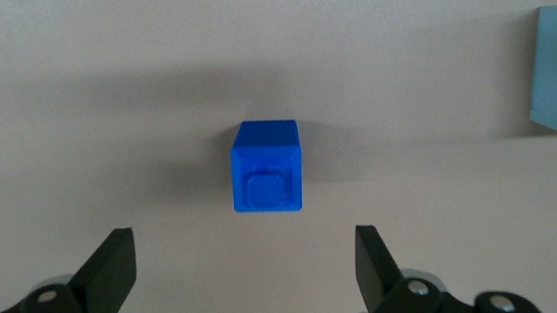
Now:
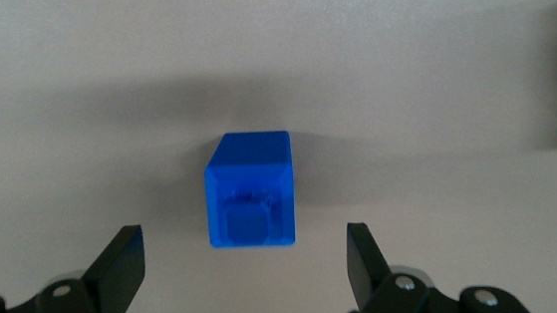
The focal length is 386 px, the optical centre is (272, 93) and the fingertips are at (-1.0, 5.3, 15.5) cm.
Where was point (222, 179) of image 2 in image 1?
[245, 158]
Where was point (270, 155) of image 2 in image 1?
[283, 139]
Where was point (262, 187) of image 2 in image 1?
[277, 164]
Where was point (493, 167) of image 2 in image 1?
[466, 152]
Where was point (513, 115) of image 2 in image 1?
[484, 109]
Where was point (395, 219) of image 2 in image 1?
[384, 194]
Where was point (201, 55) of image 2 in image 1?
[221, 55]
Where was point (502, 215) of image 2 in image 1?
[473, 192]
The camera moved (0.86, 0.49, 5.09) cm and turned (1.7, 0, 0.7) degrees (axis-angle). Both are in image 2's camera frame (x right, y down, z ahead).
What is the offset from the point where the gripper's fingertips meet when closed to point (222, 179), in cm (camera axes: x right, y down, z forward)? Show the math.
Match in image 1: (245, 158)
Lens distortion: small
Corrected for the turn = (245, 158) rotated by (-1.7, 0, -0.7) degrees = (246, 170)
Shift in x = 246 − 222 = 24 px
Pixels from centre = 246 − 272 = -26 px
Depth = (focal length × move right − pixels from centre × move ahead) ÷ shift = (386 × 0.86 − (-26) × 5.09) ÷ 24 = (331.96 − (-132.34)) ÷ 24 = 464.3 ÷ 24 = 19.3 cm
Right of the camera = (x − centre x) × depth ÷ focal length = (222 − 272) × 19.3 ÷ 386 = -2.5 cm
Down from the camera = (y − centre y) × depth ÷ focal length = (179 − 93) × 19.3 ÷ 386 = 4.3 cm
From the fingertips = (right, down, depth) − fingertips = (-2.5, 4.3, 19.3) − (-1.0, 5.3, 15.5) = (-1.5, -1.0, 3.8) cm
Between the fingers? no
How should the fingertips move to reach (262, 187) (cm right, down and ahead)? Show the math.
Match in image 1: (277, 164)
Lens distortion: small
Corrected for the turn = (277, 164) rotated by (-1.7, 0, -0.7) degrees = (278, 176)
Shift in x = 278 − 262 = 16 px
Pixels from centre = 278 − 272 = 6 px
Depth = (focal length × move right − pixels from centre × move ahead) ÷ shift = (386 × 0.86 − 6 × 5.09) ÷ 16 = (331.96 − 30.54) ÷ 16 = 301.42 ÷ 16 = 18.8 cm
Right of the camera = (x − centre x) × depth ÷ focal length = (262 − 272) × 18.8 ÷ 386 = -0.5 cm
Down from the camera = (y − centre y) × depth ÷ focal length = (187 − 93) × 18.8 ÷ 386 = 4.6 cm
From the fingertips = (right, down, depth) − fingertips = (-0.5, 4.6, 18.8) − (-1.0, 5.3, 15.5) = (0.5, -0.7, 3.3) cm
Between the fingers? no
